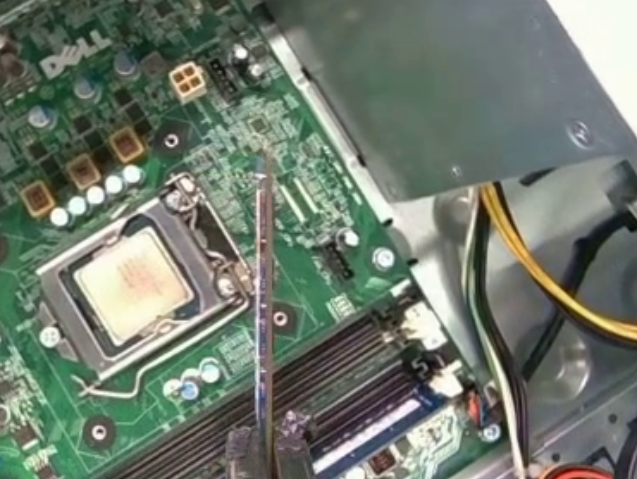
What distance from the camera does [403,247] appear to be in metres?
0.267

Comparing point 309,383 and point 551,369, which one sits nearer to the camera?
point 309,383

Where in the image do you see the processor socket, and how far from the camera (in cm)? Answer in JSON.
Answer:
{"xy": [138, 290], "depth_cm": 23.3}

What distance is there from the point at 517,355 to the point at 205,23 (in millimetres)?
172

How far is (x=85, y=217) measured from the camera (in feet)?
0.769

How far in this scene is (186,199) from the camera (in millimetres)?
240

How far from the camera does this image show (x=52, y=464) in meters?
0.233

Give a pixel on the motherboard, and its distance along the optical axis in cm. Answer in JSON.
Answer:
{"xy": [6, 200], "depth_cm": 23.2}

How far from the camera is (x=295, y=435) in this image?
146 millimetres

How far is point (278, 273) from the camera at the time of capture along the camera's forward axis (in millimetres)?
246

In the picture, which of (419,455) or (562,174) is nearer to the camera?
(419,455)

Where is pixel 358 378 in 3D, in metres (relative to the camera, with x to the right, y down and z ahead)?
(0.013, 0.048, 0.247)

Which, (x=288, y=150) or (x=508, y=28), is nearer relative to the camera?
(x=508, y=28)

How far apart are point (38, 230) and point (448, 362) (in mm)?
149

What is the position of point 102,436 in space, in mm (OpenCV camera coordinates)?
(-76, 69, 236)

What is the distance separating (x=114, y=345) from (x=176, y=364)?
0.076 ft

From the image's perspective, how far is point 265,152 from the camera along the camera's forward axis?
246 millimetres

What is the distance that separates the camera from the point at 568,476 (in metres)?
0.237

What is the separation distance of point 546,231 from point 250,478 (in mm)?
185
